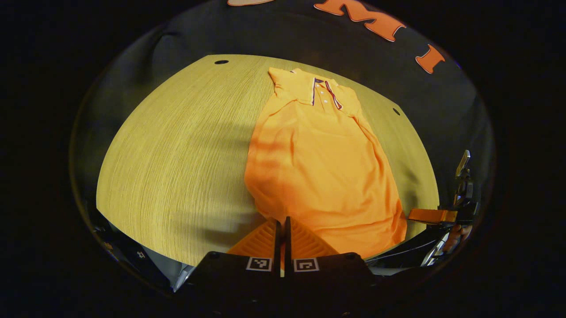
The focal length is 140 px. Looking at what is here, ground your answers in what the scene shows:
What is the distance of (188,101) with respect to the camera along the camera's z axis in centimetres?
24.2

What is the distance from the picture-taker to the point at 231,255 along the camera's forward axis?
0.067 m

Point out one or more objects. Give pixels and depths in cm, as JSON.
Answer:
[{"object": "orange polo shirt", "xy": [318, 168], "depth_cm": 22.4}, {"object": "wooden table", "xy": [177, 154], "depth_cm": 18.0}]

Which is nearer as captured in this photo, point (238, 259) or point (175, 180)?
point (238, 259)

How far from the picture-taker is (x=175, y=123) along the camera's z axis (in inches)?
8.16

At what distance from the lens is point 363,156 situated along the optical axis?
0.257m

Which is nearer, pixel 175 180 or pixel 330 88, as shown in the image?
pixel 175 180

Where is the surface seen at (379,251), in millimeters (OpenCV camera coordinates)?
(167, 178, 152)

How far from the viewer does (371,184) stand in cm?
22.7

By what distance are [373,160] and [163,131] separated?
43.0 cm

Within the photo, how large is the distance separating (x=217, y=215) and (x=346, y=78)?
2.399ft

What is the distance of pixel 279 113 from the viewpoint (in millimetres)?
269

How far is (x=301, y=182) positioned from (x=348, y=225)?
11.0cm

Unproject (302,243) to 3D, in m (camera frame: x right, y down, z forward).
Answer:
(0.016, 0.074, 0.096)

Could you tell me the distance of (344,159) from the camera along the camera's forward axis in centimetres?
24.4

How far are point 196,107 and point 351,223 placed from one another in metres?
0.380

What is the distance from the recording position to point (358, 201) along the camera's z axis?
0.207m

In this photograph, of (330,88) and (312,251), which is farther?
(330,88)
